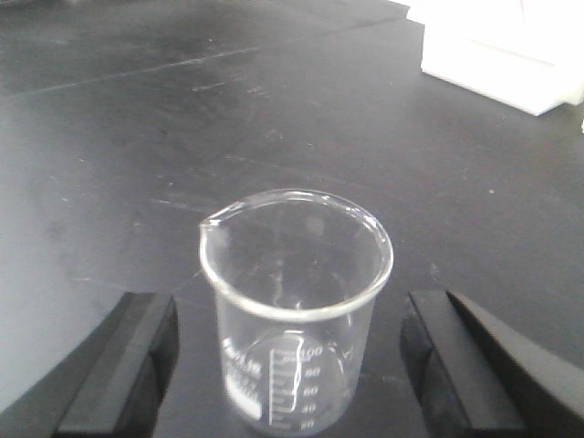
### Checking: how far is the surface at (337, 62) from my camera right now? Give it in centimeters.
47.1 cm

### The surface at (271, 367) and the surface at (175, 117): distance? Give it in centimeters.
26.2 cm

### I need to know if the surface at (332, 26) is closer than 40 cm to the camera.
No

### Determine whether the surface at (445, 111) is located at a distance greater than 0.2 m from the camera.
Yes

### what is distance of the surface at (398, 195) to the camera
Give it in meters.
0.283 m

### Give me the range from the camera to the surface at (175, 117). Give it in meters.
0.360 m

